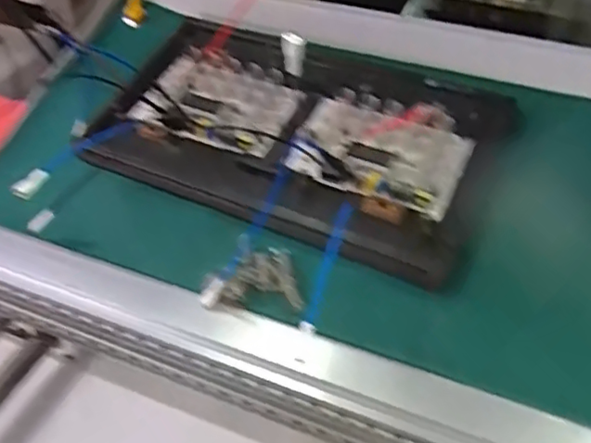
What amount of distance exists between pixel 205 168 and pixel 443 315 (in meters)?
0.230

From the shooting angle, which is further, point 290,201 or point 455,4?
point 455,4

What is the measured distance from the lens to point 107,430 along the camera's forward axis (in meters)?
0.495

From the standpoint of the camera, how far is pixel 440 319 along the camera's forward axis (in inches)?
18.25

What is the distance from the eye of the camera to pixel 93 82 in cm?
51.5

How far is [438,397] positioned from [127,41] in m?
0.499

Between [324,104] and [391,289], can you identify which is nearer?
[391,289]

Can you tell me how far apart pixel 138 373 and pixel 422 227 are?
0.897 feet

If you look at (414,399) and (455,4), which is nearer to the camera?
(414,399)

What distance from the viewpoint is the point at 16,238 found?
49.1 cm

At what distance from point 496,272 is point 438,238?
0.262 ft

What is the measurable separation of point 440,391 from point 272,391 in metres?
0.113

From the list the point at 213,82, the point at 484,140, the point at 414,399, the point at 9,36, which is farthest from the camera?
the point at 9,36

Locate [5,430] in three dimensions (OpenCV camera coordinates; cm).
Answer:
(-23.7, 17.1, 49.5)

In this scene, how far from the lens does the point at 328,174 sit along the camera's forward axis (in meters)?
0.497

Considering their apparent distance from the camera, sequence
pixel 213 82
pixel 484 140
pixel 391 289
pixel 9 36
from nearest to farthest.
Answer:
pixel 391 289 → pixel 484 140 → pixel 213 82 → pixel 9 36

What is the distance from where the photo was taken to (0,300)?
19.32 inches

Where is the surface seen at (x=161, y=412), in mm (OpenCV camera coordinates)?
(-111, 159, 503)

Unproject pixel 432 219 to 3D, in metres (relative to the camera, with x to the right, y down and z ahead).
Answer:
(0.106, -0.002, 0.467)

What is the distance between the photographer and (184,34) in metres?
0.598

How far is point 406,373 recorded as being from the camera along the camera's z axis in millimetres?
418

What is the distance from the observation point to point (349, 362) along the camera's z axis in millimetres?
435

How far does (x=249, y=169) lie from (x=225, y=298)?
0.127 metres
